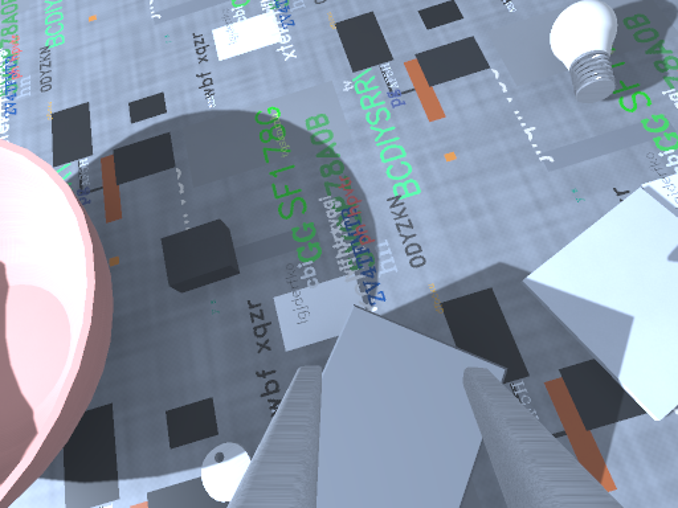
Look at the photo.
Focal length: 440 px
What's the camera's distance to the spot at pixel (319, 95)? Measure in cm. 23.7 centimeters
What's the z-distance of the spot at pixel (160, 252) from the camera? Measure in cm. 21.6 centimeters
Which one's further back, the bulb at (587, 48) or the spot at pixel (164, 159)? The spot at pixel (164, 159)
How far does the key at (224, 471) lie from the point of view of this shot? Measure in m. 0.175 meters
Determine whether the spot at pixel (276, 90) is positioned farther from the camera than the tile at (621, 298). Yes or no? Yes
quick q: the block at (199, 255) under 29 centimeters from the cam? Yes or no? Yes
